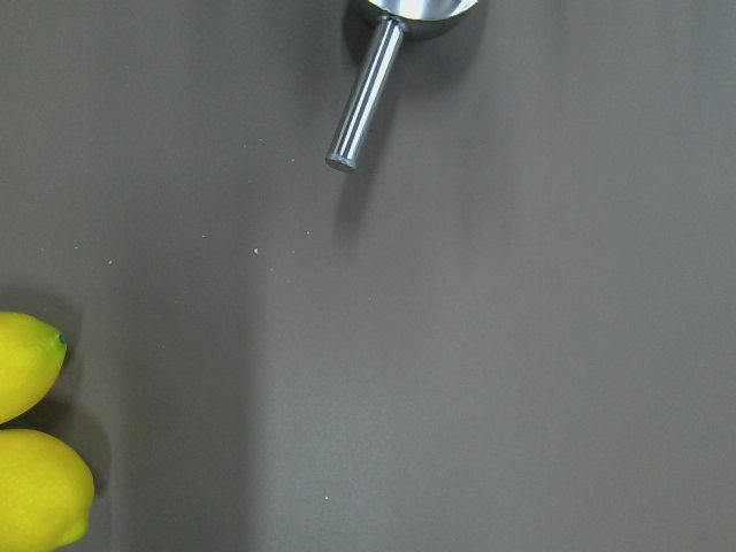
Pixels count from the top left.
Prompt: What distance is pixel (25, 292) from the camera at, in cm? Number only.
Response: 35.6

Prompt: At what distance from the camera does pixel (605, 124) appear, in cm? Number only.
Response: 36.7

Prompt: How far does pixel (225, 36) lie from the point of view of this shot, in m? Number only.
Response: 0.358

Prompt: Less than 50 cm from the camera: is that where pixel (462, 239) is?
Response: Yes.

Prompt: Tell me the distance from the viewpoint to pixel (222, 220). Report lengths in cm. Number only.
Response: 36.0

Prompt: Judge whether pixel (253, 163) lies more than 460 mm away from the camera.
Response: No.

